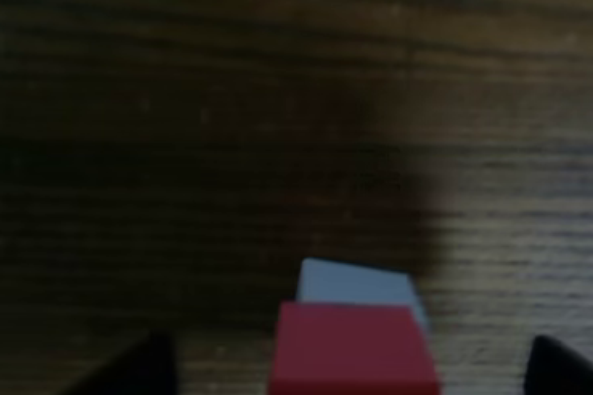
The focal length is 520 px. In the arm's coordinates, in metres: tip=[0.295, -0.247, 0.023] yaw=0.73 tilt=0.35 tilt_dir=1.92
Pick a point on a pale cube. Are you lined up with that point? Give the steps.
Pale cube: pixel (355, 283)
Where the gripper would land: (345, 367)
Gap right in the image ≈ 0.005 m
Gap up in the image ≈ 0.008 m
Image right, in the arm's axes = (cos(yaw), sin(yaw)) = (cos(0.73), sin(0.73)) = (0.745, 0.667)
Image up, in the arm's axes = (-sin(yaw), cos(yaw)) = (-0.667, 0.745)
Move = gap right · image right + gap up · image up = 0.005 · (0.745, 0.667) + 0.008 · (-0.667, 0.745) = (-0.002, 0.009) m
New position = tip + move = (0.295, -0.247) + (-0.002, 0.009) = (0.293, -0.238) m
Length of the move = √((-0.002)² + 0.009²) = 0.009 m
Lined up (within 0.02 m)? 0.009 < 0.02, so yes
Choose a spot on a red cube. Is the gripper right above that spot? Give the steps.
Red cube: pixel (354, 382)
Where the gripper would land: (345, 367)
Gap right in the image ≈ 0.000 m
Gap up in the image ≈ 0.011 m, ignoring height (the point only appears below the landing spot because of the viewpoint)
Image right, in the arm's axes = (cos(yaw), sin(yaw)) = (cos(0.73), sin(0.73)) = (0.745, 0.667)
Image up, in the arm's axes = (-sin(yaw), cos(yaw)) = (-0.667, 0.745)
Move = gap right · image right + gap up · image up = 0.000 · (0.745, 0.667) + 0.011 · (-0.667, 0.745) = (-0.007, 0.008) m
New position = tip + move = (0.295, -0.247) + (-0.007, 0.008) = (0.288, -0.239) m
Length of the move = √((-0.007)² + 0.008²) = 0.011 m
Lined up (within 0.02 m)? 0.011 < 0.02, so yes
